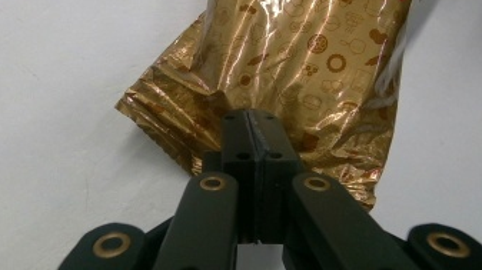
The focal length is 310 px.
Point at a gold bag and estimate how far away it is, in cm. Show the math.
Location: (289, 52)
Endpoints: (169, 45), (396, 92)
Apparent size = √((396 - 169)² + (92 - 45)²) = 232 px
True size ≈ 7.7 cm
Depth = focal length · true size / apparent size = 310 · 7.7 / 232 = 10.3 cm
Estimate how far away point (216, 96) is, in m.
0.100
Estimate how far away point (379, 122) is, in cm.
9.7
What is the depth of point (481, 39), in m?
0.148
